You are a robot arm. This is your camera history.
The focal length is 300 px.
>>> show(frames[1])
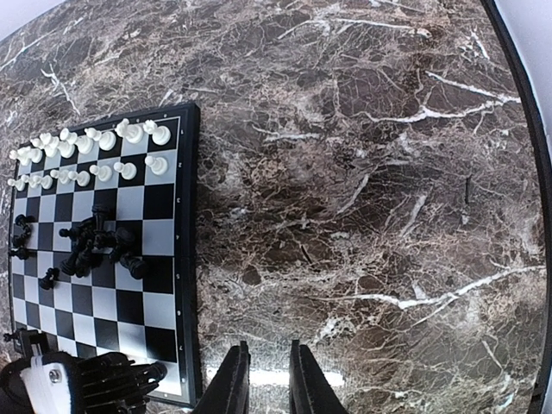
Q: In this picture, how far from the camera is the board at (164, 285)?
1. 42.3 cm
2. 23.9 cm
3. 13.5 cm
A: 2
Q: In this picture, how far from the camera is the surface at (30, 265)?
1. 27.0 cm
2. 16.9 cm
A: 1
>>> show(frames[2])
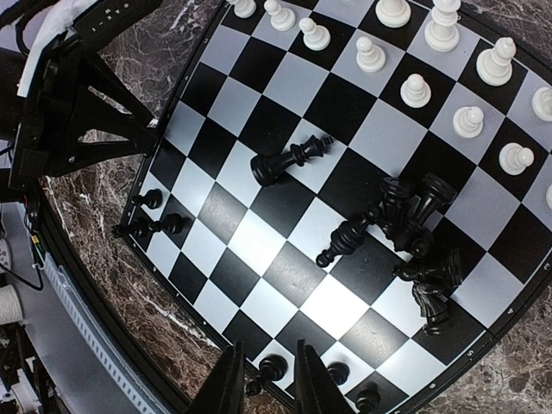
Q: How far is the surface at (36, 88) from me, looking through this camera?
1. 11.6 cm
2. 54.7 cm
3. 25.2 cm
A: 1
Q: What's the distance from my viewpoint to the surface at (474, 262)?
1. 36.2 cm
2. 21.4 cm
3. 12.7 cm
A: 3
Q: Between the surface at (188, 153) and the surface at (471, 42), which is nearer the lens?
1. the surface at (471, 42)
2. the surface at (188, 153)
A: 1
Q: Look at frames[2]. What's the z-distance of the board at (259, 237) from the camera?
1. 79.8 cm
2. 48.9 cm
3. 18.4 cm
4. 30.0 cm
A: 3
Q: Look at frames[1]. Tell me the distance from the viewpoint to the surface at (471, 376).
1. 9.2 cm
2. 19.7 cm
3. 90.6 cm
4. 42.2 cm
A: 2
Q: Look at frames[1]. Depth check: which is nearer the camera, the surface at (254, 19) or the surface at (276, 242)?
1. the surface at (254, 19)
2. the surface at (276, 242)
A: 2
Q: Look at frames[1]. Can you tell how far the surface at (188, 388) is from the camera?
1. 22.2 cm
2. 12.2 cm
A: 1
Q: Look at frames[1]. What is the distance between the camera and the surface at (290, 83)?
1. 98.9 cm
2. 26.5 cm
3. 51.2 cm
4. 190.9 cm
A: 2
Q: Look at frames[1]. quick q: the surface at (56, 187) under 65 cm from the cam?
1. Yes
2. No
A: 1
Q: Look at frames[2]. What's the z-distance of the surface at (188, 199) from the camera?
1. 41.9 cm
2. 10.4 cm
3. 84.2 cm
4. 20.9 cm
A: 4
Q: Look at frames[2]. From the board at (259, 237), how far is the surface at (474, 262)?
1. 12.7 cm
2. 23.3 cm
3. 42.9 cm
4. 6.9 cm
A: 1
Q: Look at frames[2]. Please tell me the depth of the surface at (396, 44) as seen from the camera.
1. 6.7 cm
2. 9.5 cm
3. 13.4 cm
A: 3
